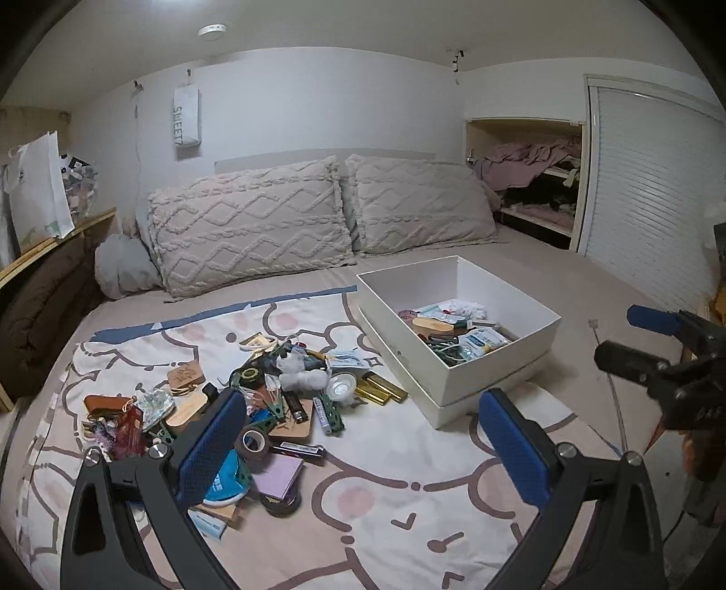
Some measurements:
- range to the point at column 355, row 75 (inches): 39.9
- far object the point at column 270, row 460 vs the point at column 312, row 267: point at column 312, row 267
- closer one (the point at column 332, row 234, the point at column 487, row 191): point at column 332, row 234
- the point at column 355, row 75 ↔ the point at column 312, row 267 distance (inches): 41.0
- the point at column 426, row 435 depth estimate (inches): 14.0
